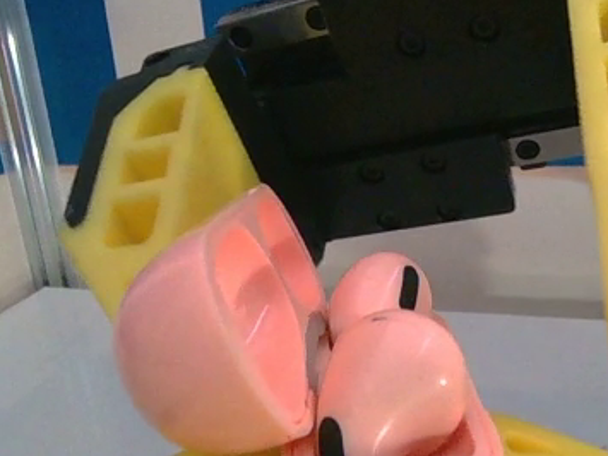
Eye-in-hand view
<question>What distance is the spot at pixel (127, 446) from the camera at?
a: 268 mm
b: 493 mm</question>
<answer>b</answer>
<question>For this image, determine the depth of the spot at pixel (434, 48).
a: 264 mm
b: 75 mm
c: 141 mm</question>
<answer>c</answer>
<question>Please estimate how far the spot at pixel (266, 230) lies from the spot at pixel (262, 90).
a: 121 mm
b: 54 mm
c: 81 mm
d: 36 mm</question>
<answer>c</answer>
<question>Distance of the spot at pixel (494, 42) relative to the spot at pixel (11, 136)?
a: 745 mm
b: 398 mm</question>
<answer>a</answer>
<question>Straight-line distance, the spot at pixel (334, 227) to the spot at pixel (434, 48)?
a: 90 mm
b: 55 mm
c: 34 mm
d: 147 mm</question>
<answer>b</answer>
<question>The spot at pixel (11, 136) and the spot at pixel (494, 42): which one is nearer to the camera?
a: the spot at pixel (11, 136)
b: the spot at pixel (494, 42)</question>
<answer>b</answer>
